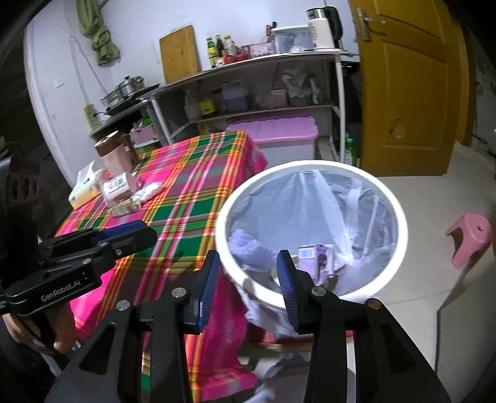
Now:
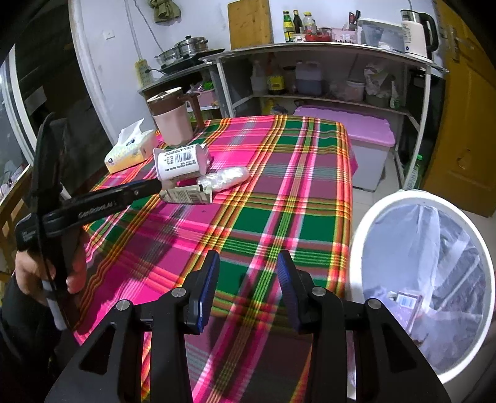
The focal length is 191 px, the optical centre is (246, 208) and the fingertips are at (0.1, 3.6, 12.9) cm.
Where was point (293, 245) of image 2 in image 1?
[185, 221]
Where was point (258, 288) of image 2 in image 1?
[162, 250]
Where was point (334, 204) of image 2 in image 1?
[216, 189]
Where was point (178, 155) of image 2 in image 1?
[115, 181]
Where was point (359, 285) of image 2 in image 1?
[221, 233]
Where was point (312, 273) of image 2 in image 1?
[194, 234]
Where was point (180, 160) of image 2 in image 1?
[117, 184]
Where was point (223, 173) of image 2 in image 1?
[145, 188]
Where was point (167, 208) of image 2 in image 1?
[114, 221]
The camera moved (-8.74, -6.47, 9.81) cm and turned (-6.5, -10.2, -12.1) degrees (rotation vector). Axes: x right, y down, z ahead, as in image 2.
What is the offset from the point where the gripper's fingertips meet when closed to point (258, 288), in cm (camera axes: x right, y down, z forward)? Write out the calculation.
Match in image 1: (162, 250)
Lens distortion: small
Corrected for the turn = (162, 250) rotated by (6.5, 10.2, 12.1) degrees = (197, 212)
Shift in y = 212 - 288 = -76 px
Pixels from centre = 212 - 208 = 4 px
Depth = (focal length * move down - pixels from centre * move ahead) / shift = (191 * (-6.47) - 4 * 9.81) / (-76) = (-1235.77 - 39.24) / (-76) = -1275.01 / (-76) = 16.8 cm
Right of the camera: about 1.1 cm
Down from the camera: about 7.5 cm
Offset = (right, down, depth) - fingertips = (1.1, 7.5, 16.8) - (0.1, 3.6, 12.9) = (1.0, 3.9, 3.9) cm
If I closed now, would that point be between the fingertips? no
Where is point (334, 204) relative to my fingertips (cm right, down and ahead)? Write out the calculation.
Match in image 1: (216, 189)
Lens distortion: too large to triangulate
Estimated depth: about 21.0 cm
Right of the camera: about 10.5 cm
Down from the camera: about -0.5 cm
Offset = (right, down, depth) - fingertips = (10.5, -0.5, 21.0) - (0.1, 3.6, 12.9) = (10.4, -4.1, 8.1) cm
If I closed now, would that point be between the fingertips? no
